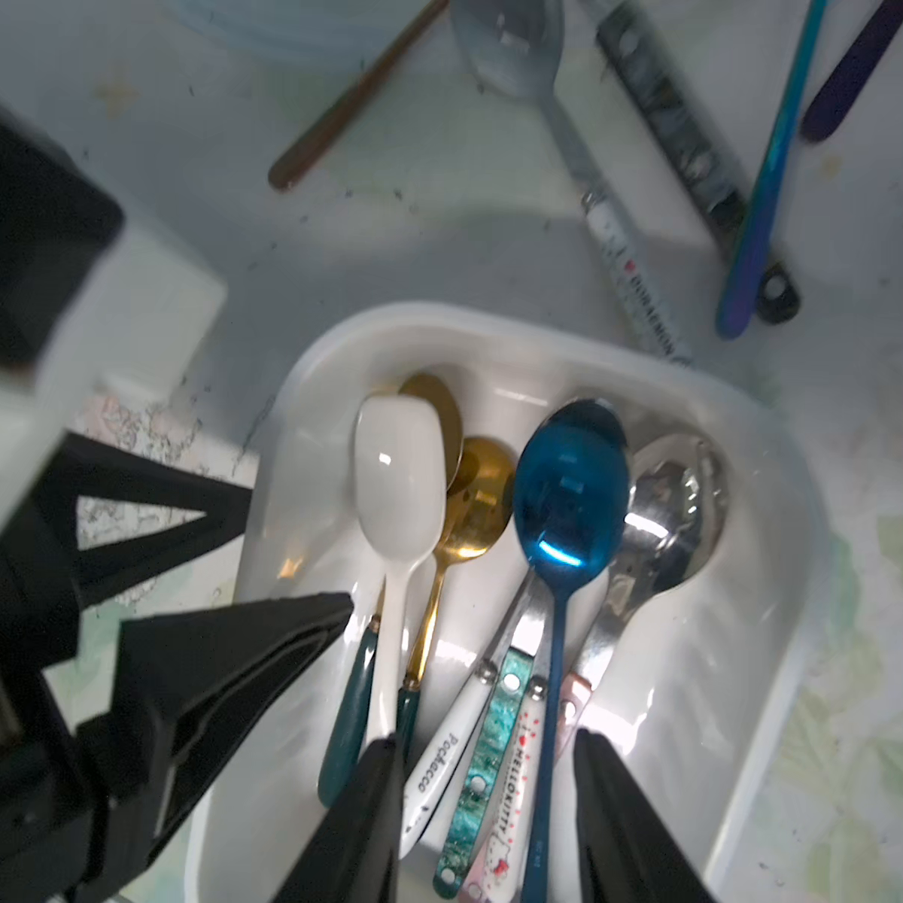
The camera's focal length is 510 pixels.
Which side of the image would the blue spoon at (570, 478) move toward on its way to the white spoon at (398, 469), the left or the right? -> Left
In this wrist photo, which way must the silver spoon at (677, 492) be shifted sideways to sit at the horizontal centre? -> Left
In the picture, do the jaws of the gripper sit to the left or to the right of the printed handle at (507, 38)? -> Left
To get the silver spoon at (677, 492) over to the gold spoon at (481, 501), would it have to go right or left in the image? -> Left
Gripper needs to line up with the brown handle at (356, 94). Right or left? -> Left
